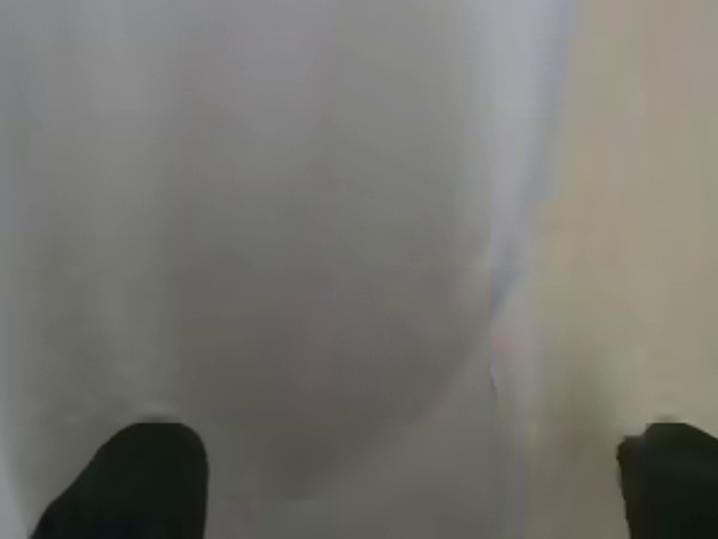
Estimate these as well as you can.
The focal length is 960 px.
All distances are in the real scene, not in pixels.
the spot at pixel (252,180) ↔ the spot at pixel (390,88) distance - 18mm
depth to the spot at pixel (390,88) - 105mm
d(the spot at pixel (702,131), the spot at pixel (165,349)) - 67mm
distance the spot at pixel (462,194) to the spot at pixel (119,322) - 39mm
the spot at pixel (462,194) z distance from camera - 106mm
